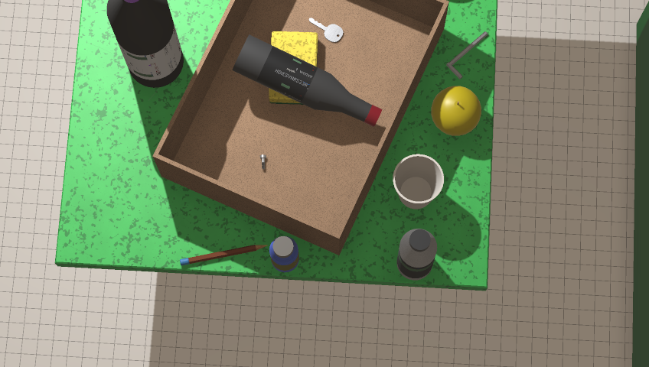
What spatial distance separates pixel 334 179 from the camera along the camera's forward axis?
243.9 centimetres

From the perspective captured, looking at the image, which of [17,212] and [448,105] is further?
[17,212]

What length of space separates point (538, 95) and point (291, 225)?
110.2 centimetres

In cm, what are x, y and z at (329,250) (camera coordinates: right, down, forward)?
(0.8, 10.1, 240.9)

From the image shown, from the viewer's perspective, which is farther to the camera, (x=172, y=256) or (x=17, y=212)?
(x=17, y=212)

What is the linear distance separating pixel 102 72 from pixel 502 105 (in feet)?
3.562

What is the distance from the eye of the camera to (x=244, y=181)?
2.440 m

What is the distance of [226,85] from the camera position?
2478 mm

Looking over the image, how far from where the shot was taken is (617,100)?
3.304 meters

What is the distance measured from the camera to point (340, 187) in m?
2.436

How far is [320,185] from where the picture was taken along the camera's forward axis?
2437mm

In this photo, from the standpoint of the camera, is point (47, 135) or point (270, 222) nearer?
point (270, 222)

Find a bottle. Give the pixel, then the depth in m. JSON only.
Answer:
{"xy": [300, 81], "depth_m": 2.384}

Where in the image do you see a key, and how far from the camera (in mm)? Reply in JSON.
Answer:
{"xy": [330, 30], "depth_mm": 2496}

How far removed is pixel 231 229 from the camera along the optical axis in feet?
7.954

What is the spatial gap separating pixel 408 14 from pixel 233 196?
1.366ft

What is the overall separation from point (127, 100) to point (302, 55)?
282 mm

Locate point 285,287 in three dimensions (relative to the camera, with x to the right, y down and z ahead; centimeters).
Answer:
(-7.8, 21.0, 321.4)

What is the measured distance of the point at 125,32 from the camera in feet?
7.387
